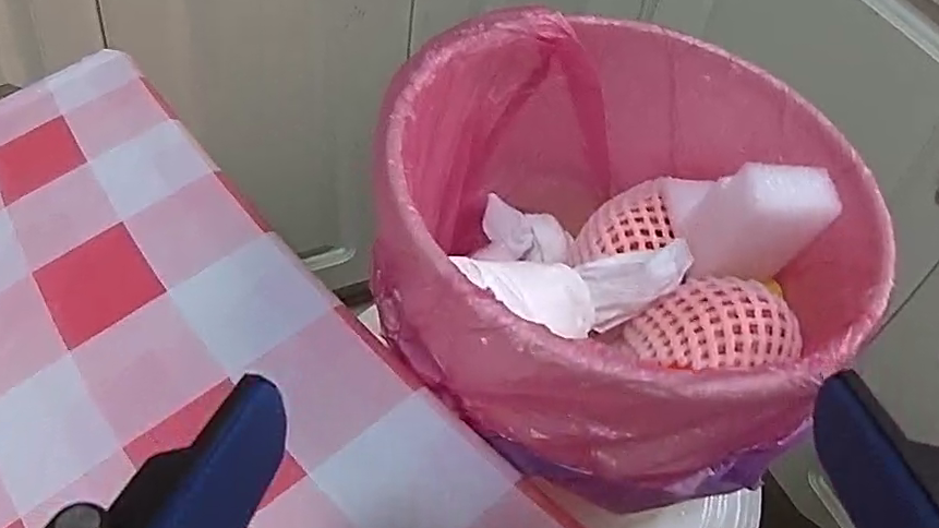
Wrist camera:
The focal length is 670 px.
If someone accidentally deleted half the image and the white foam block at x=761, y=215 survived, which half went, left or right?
Left.
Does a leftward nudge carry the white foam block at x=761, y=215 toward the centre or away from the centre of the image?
Toward the centre.
